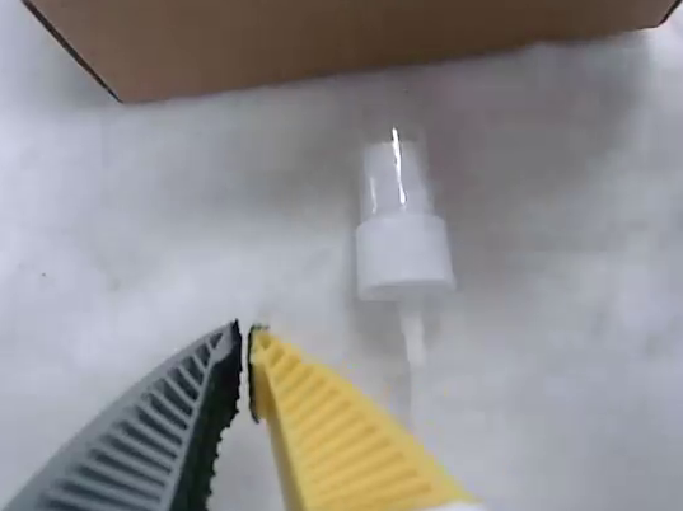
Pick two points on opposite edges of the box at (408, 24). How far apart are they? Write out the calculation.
Physical size: about 16.4 cm
Endpoints: (43, 24), (659, 24)
Size in the image = 659 - 43 = 616 px
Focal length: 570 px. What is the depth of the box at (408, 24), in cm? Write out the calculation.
Depth = focal length * physical size / size in the image = 570 * 16.4 / 616 = 15.2 cm
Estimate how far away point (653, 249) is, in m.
0.148
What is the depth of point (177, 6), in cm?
14.2
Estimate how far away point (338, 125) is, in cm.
17.3
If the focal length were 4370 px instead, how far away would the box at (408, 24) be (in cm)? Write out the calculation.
Depth = focal length * physical size / size in the image = 4370 * 16.4 / 616 = 116.3 cm
